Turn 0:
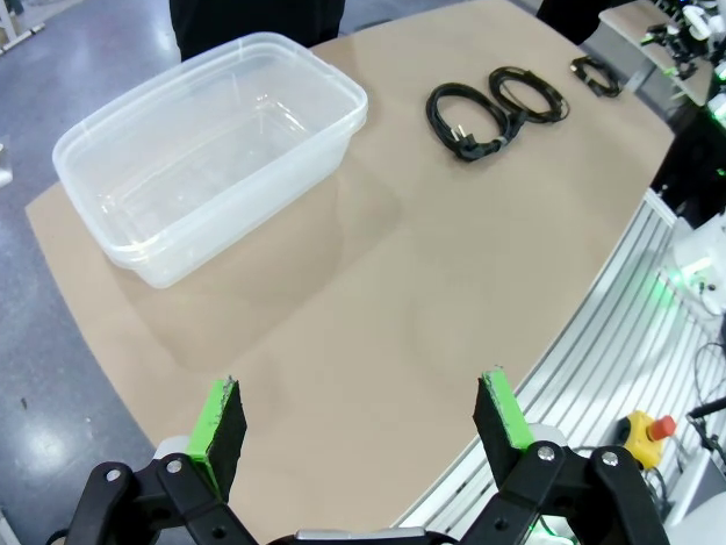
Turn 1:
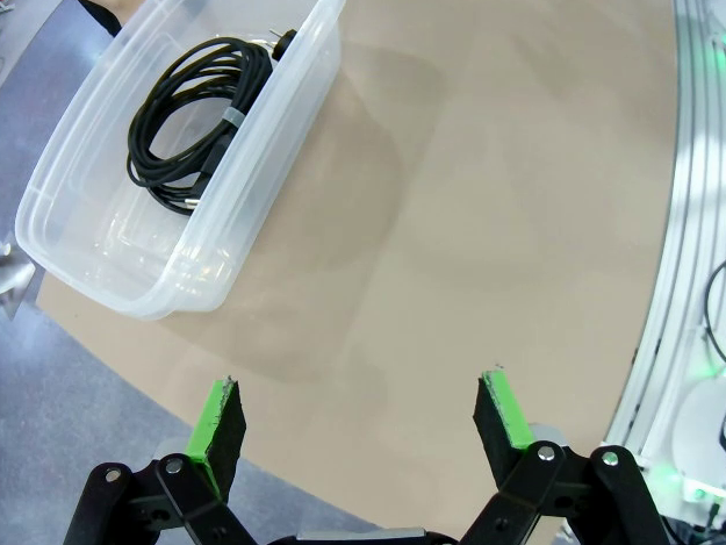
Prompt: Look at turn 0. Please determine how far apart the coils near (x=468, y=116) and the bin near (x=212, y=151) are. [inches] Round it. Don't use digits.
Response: Sixteen inches.

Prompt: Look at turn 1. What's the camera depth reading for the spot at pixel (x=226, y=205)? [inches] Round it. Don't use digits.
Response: Eleven inches.

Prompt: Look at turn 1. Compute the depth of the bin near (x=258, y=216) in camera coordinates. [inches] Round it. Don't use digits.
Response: Fourteen inches.

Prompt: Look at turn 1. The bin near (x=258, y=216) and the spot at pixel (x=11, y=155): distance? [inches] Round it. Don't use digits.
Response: Ninety-six inches.

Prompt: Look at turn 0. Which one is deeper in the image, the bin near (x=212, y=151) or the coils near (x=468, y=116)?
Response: The coils.

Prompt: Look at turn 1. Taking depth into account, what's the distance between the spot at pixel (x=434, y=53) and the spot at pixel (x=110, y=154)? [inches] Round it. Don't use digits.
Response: Fourteen inches.

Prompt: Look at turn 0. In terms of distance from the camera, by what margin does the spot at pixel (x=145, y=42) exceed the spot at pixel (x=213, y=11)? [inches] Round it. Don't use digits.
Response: Fifty-one inches.

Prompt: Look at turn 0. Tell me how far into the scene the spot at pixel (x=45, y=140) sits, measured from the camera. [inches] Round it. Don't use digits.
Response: Sixty-one inches.

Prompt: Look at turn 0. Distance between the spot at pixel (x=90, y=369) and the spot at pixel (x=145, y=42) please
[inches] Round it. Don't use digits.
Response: Seventy-two inches.

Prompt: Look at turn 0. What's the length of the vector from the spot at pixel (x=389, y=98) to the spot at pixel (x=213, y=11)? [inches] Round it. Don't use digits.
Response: Fourteen inches.

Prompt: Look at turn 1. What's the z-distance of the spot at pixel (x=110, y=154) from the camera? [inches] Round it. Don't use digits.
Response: Fourteen inches.

